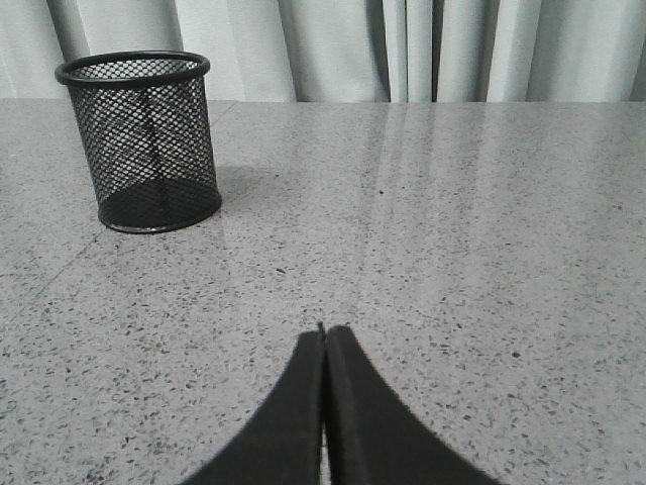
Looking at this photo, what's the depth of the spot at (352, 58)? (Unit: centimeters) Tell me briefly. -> 60.5 centimetres from the camera.
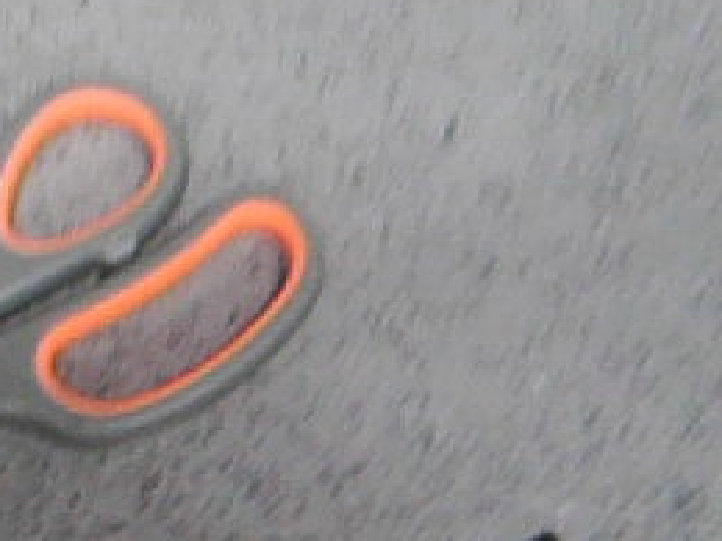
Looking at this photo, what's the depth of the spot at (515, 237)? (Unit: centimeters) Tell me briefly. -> 31.3 centimetres from the camera.
